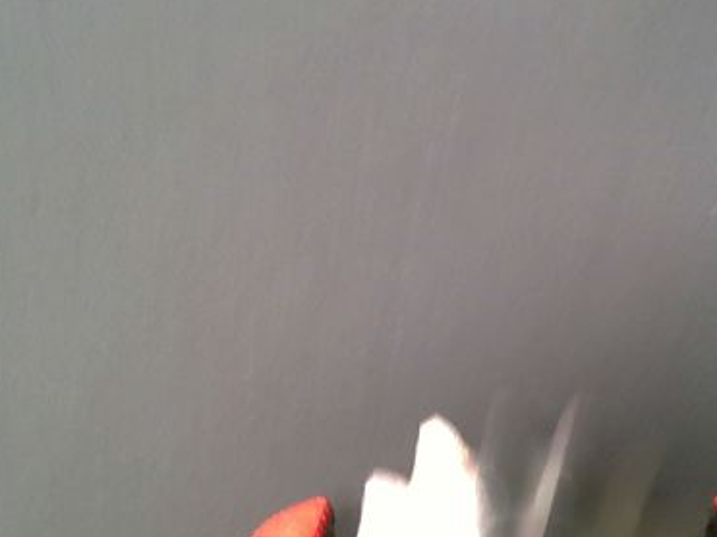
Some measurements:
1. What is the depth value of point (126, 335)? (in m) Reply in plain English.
Measured from the camera, point (126, 335) is 0.111 metres away.
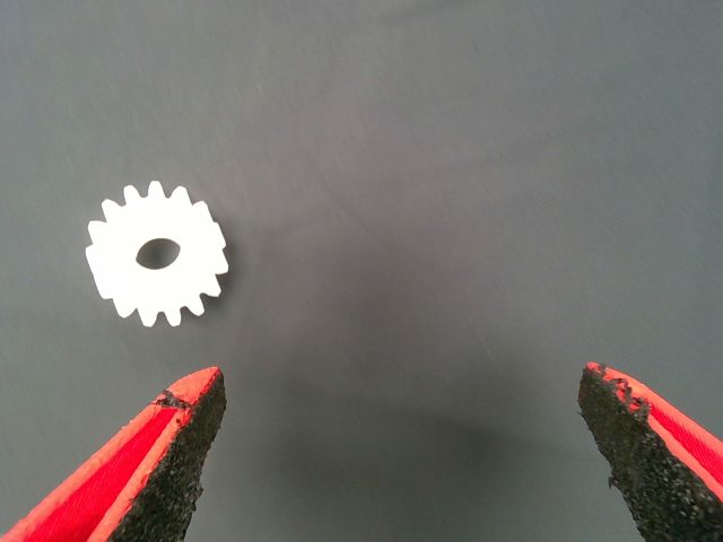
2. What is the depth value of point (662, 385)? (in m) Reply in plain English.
Measured from the camera, point (662, 385) is 0.198 metres away.
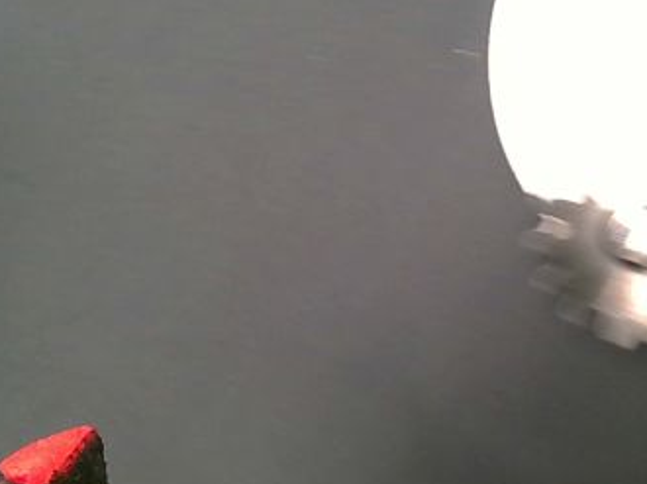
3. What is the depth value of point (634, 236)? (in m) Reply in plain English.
Measured from the camera, point (634, 236) is 0.193 metres away.
